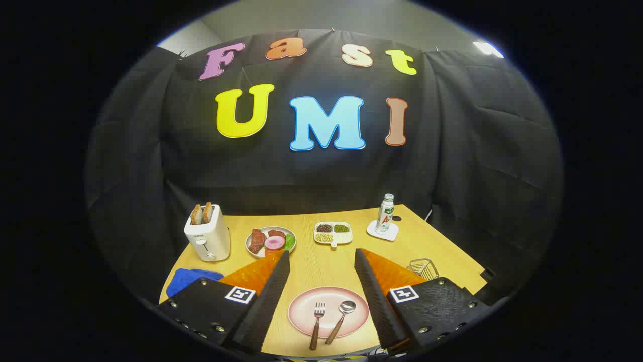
Question: How far off is the black-and-white square code marker at 239,294 from whoever took this picture (cm)? Format: JSON
Answer: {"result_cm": 5.9}

Question: is the spot at 289,291 further away than 60cm from cam
Format: JSON
Answer: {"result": false}

Question: Please tell me the depth of the white two-slot toaster at 208,236 as seen from the camera. Give it in cm. Format: JSON
Answer: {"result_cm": 37.1}

Question: The spot at 281,307 is how far from the camera (cm)? Format: JSON
Answer: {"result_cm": 28.9}

Question: Compute the depth difference, the spot at 241,216 minus the white plastic bottle at 386,213. Give it in cm. Format: JSON
Answer: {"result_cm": 10.1}

Question: Of the spot at 295,175 and the spot at 253,134, which sits deeper in the scene? Format: JSON
Answer: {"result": "spot at 295,175"}

